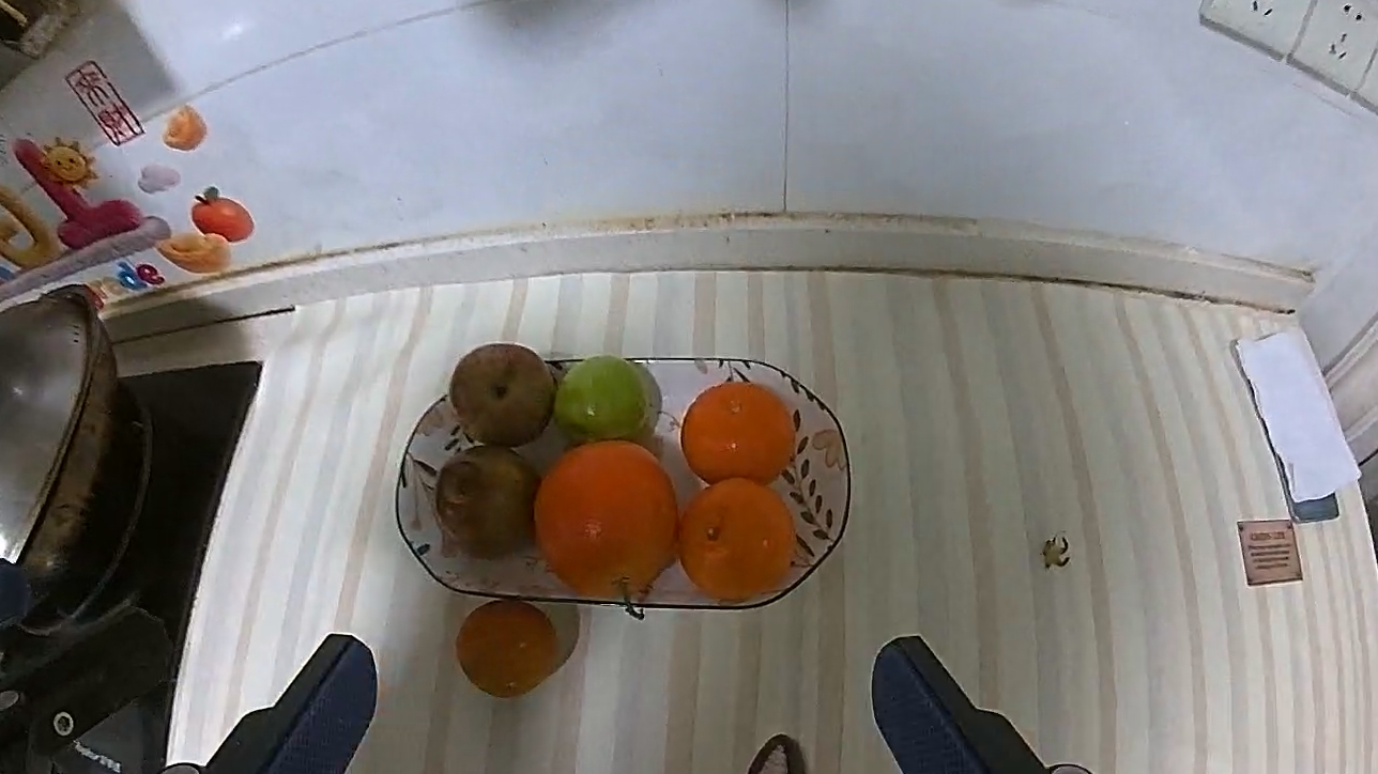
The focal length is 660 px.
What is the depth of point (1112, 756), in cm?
28.5
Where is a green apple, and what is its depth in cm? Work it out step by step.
Location: (599, 402)
Edges: (555, 398), (647, 398)
Size in the image = 647 − 555 = 92 px
Real size ≈ 5.4 cm
Distance from the camera = focal length × real size ÷ size in the image = 660 × 5.4 ÷ 92 = 38.7 cm
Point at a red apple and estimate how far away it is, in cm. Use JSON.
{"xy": [218, 214], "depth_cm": 45.1}
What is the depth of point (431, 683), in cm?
37.8
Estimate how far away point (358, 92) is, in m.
0.355
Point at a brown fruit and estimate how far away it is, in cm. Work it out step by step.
Location: (504, 387)
Edges: (449, 387), (553, 401)
Size in the image = √((553 − 449)² + (401 − 387)²) = 105 px
Real size ≈ 6.3 cm
Distance from the camera = focal length × real size ÷ size in the image = 660 × 6.3 ÷ 105 = 39.6 cm
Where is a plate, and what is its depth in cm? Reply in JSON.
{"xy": [813, 489], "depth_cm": 37.9}
